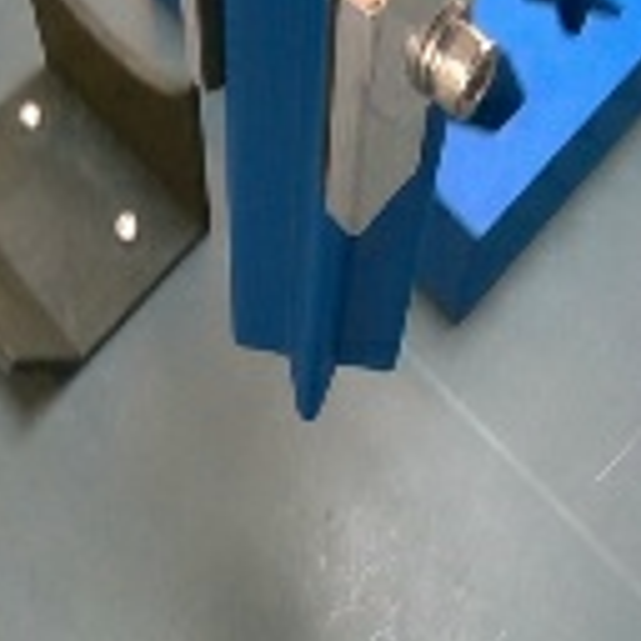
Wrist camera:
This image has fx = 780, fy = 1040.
Q: What's the camera depth reading for point (583, 257)?
A) 367 mm B) 57 mm C) 107 mm D) 198 mm
A: A) 367 mm
Q: What's the camera depth reading for point (463, 438)?
A) 329 mm B) 191 mm
A: A) 329 mm
Q: What's the camera depth reading for point (132, 458)?
A) 200 mm B) 317 mm
A: B) 317 mm
Q: What's the camera depth reading for point (57, 117)?
A) 380 mm B) 595 mm
A: A) 380 mm
